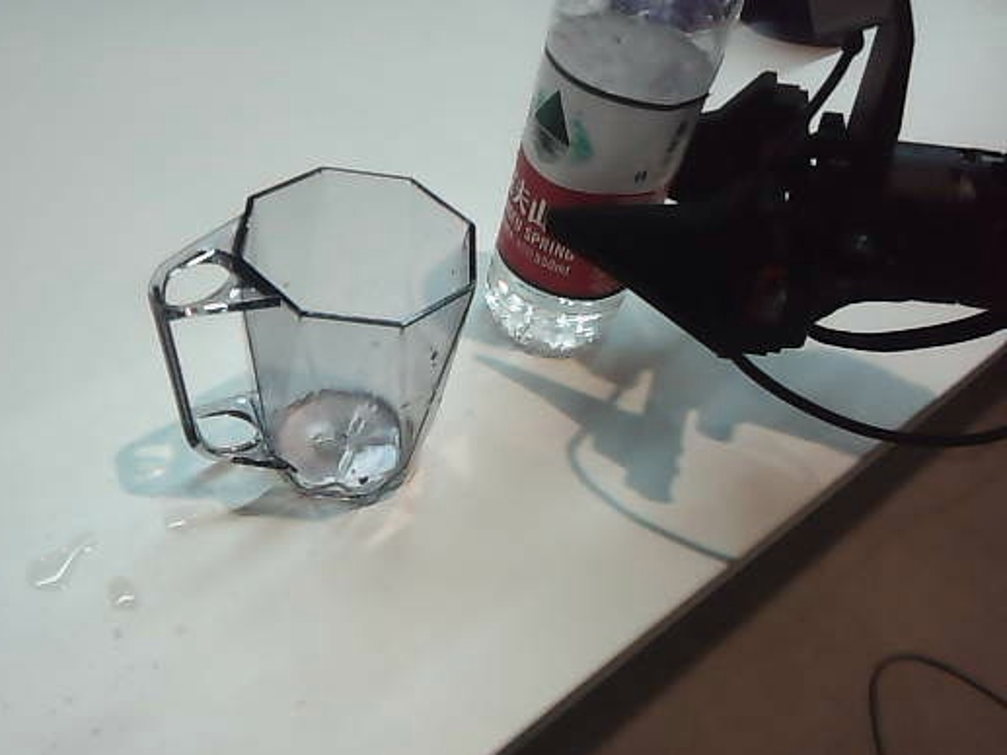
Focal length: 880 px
I want the one farther from the camera, the bottle or the mug. -> The bottle
Say how far the bottle @ (596, 156) is from the mug @ (335, 322). Measure in cm. Roughly is fine. -> Approx. 13 centimeters
Can you estimate how wide the mug actually is (cm)? Roughly is fine. -> Approx. 10 centimeters
